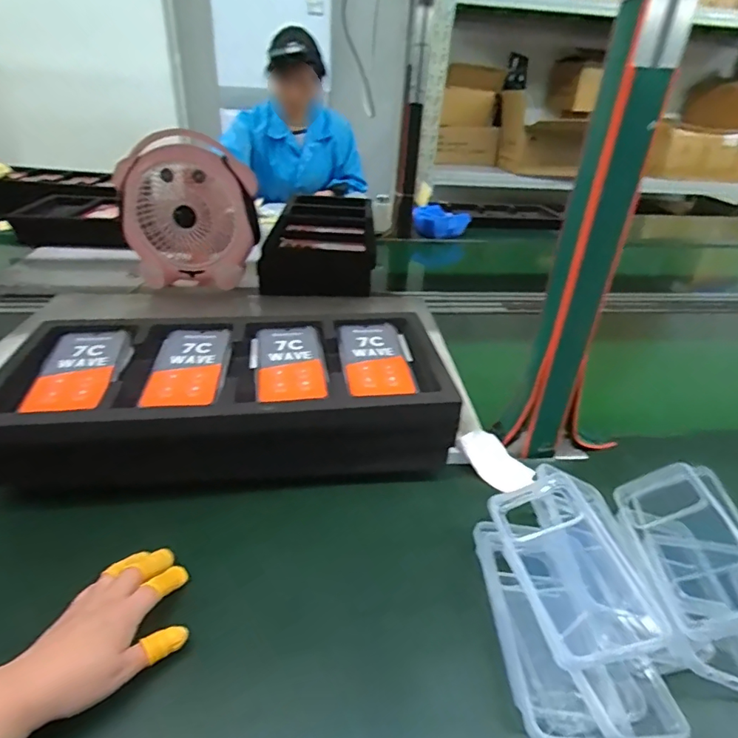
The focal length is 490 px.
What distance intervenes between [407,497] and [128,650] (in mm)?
293

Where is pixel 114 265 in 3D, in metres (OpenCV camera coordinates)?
(-0.578, -0.235, 1.125)

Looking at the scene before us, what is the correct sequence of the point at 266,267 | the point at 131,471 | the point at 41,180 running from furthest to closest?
the point at 41,180 → the point at 266,267 → the point at 131,471

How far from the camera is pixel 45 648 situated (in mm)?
358

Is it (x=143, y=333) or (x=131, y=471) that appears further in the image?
(x=143, y=333)

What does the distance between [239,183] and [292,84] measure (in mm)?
762

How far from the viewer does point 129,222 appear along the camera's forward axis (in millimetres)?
892

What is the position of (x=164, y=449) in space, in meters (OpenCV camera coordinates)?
(-0.206, 0.082, 0.498)

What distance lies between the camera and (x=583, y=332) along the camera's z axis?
528 millimetres

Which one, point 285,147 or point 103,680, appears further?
point 285,147

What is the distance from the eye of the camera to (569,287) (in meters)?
0.496

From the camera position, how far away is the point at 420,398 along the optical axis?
52.2 centimetres

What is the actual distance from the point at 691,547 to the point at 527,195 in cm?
196.1

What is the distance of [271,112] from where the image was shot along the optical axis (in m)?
1.500

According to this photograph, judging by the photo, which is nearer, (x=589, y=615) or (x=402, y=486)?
(x=589, y=615)

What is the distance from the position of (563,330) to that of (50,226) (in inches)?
45.59

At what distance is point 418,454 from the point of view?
55.3cm

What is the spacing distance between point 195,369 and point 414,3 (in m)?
1.052

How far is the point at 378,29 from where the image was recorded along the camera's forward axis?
1.198 m

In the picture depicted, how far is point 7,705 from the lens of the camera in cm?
31.6

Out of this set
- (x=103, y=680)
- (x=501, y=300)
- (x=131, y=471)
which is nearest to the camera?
(x=103, y=680)

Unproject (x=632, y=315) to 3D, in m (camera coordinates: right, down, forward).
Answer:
(0.570, -0.116, 1.068)

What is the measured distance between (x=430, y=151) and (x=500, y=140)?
0.538m
